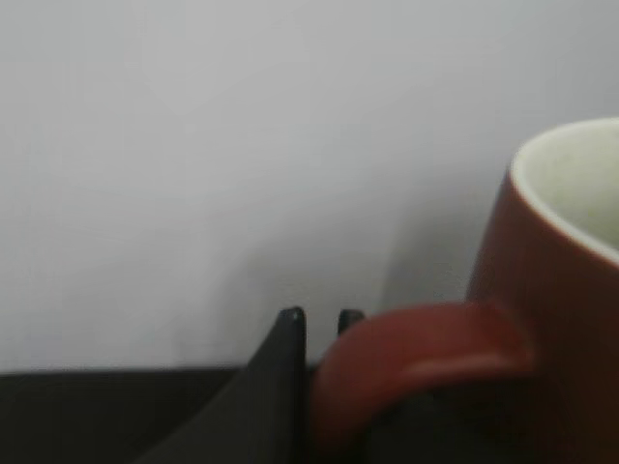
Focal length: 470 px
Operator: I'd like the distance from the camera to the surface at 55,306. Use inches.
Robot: roughly 8.3 inches
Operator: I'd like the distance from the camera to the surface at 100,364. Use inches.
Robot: roughly 7.5 inches
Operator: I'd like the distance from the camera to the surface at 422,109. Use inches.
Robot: roughly 6.6 inches
